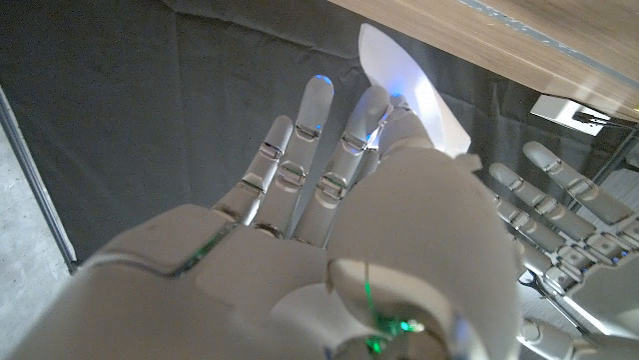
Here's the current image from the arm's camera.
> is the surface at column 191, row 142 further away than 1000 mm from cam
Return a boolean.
False
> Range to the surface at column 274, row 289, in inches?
2.2 in.
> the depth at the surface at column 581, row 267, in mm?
196 mm.
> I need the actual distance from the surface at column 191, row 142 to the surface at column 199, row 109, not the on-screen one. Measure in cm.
8.4 cm.
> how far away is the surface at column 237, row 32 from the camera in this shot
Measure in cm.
45.1 cm.
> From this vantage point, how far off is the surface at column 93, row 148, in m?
0.549 m.
